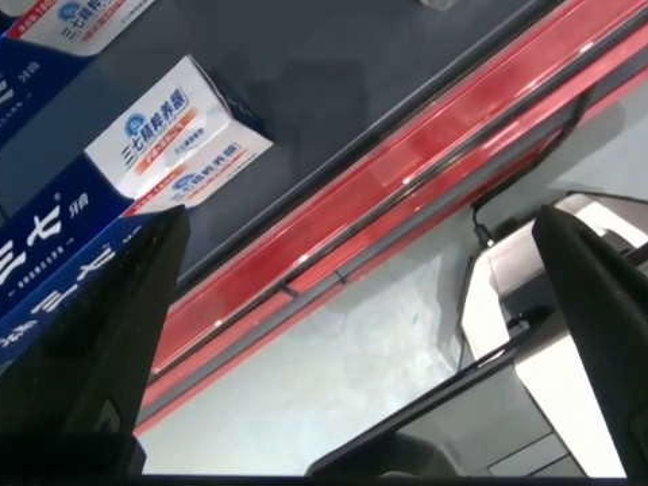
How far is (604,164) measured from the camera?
1011 millimetres

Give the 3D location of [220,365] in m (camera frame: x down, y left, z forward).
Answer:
(0.308, 0.262, 1.105)

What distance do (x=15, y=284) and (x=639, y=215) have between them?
972mm

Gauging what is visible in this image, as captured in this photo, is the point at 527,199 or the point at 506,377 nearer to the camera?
the point at 506,377

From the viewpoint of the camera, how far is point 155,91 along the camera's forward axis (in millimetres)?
207

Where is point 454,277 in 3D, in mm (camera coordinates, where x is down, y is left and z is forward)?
(86, -323, 1100)

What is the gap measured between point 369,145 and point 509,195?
89.7 cm

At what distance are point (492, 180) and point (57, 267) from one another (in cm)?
97.8

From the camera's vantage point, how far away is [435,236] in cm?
109.2

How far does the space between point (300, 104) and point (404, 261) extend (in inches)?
35.20

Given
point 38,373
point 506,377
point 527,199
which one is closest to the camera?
point 38,373

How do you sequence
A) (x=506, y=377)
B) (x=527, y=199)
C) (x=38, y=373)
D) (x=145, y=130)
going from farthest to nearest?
(x=527, y=199) → (x=506, y=377) → (x=145, y=130) → (x=38, y=373)

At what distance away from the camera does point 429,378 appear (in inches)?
44.96

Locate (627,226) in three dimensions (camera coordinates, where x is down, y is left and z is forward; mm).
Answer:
(-32, -570, 826)

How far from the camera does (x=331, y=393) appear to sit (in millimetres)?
1175

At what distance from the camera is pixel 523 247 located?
891 mm

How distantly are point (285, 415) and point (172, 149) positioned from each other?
1.116 metres

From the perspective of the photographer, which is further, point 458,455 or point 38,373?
point 458,455

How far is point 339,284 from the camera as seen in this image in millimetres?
1086

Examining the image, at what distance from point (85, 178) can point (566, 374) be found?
1.139 ft

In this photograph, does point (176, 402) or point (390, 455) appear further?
point (176, 402)

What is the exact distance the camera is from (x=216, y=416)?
121.6 cm

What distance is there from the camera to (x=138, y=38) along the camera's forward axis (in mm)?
270
